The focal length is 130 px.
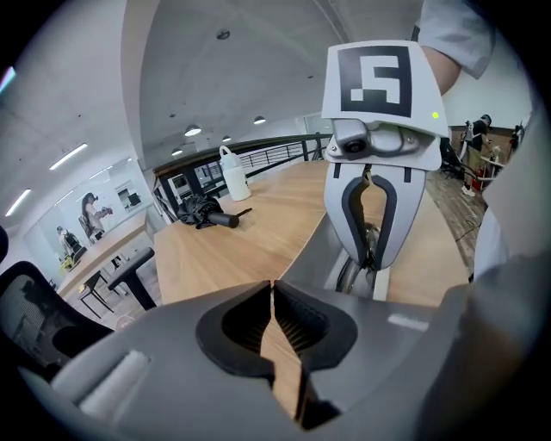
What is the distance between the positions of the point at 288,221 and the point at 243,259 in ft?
0.434

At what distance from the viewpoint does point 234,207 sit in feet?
1.526

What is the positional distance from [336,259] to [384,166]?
13.6cm

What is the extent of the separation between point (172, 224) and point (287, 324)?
1.928 feet

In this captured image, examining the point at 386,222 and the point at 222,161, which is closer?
the point at 386,222

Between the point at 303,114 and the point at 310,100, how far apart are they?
0.919 metres

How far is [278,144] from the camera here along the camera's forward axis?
3.755 ft

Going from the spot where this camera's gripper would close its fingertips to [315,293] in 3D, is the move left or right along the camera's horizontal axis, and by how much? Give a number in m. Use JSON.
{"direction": "right", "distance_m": 0.022}

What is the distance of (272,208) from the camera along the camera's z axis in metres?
0.378

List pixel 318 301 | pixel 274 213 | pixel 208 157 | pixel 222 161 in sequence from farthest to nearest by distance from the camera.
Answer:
pixel 208 157 → pixel 222 161 → pixel 274 213 → pixel 318 301

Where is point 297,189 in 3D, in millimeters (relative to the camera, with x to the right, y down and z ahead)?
(97, -105, 481)

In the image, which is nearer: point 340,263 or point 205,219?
point 340,263

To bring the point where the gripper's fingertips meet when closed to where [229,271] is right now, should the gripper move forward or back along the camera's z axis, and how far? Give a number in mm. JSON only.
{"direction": "forward", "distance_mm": 90}

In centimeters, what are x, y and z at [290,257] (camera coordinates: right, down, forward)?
(3.0, 6.5, 19.9)

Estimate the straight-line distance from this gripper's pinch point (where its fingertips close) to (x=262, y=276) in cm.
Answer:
8.1

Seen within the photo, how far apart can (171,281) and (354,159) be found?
1.106 feet

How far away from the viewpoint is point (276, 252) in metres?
0.215

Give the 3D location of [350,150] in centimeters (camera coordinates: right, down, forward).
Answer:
(6.5, -5.5, 9.0)

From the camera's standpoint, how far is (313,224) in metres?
0.262

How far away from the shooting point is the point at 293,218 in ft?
0.989

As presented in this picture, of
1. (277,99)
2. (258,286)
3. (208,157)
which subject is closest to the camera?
(258,286)

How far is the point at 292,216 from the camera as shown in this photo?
311mm

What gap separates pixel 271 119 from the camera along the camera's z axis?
530.3 centimetres

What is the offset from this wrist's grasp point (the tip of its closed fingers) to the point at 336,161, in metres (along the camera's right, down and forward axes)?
(0.056, -0.108, 0.006)

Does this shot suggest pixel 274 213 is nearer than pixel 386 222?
No

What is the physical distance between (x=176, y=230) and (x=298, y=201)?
433mm

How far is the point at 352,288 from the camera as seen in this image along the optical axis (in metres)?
0.133
